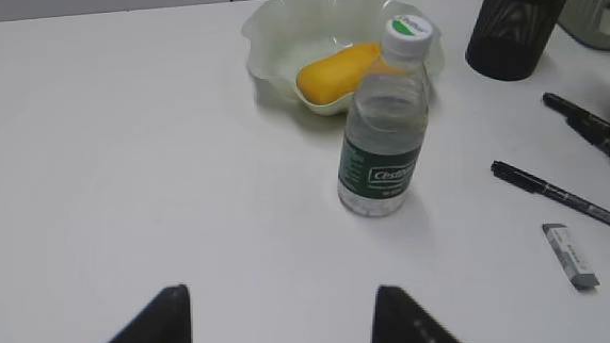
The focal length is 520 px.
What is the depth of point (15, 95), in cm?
55.6
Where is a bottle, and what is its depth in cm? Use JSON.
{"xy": [384, 128], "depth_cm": 38.0}
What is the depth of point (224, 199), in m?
0.461
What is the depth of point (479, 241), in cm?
43.5
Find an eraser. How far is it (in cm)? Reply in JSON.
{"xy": [571, 257], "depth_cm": 41.3}
